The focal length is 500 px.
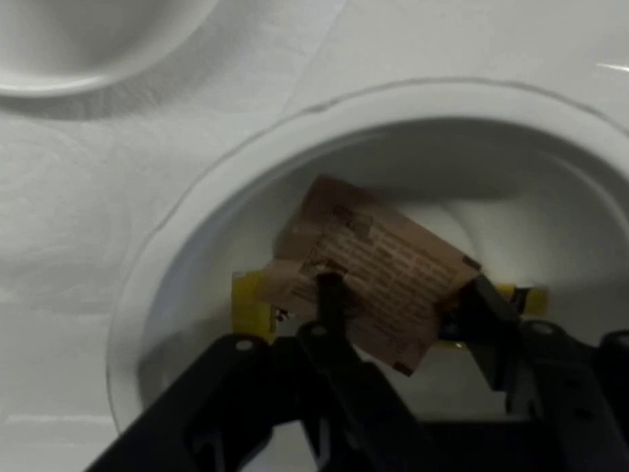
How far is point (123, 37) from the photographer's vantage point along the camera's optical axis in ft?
0.424

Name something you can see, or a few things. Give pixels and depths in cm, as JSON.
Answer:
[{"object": "yellow packet", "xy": [251, 303], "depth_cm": 16.2}, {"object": "white bowl", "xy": [561, 224], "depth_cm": 15.5}]

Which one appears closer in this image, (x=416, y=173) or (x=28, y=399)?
(x=416, y=173)

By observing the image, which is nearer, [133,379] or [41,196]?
[133,379]

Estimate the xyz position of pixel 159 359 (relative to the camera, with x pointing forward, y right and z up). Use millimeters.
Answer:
(132, -41, -33)

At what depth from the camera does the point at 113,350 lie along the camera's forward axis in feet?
0.394

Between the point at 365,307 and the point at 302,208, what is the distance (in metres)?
0.039

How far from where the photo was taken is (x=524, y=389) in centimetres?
10.8

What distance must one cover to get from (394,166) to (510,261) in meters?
0.054

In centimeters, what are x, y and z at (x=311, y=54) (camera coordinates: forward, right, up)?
(14.3, -0.1, 5.2)

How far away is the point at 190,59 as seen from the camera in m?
0.140

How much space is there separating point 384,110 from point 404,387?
11.3 centimetres

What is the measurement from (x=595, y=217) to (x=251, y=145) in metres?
0.100

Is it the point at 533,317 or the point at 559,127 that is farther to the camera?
the point at 533,317

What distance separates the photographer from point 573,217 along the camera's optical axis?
0.151m

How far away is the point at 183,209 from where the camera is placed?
0.119m

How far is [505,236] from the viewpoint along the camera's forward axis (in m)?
0.167

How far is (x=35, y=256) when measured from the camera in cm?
15.6
